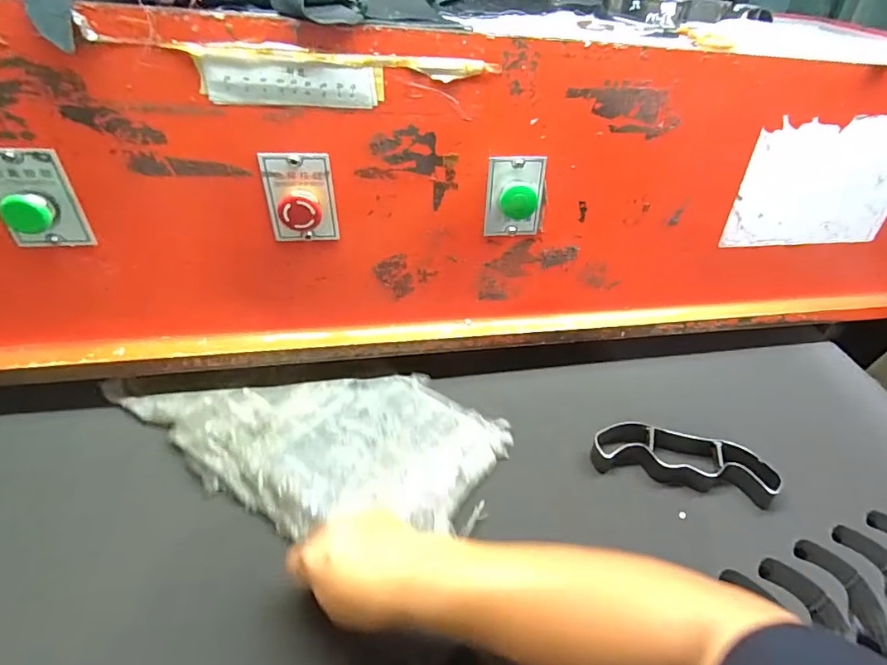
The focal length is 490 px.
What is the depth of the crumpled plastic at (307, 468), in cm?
52.8
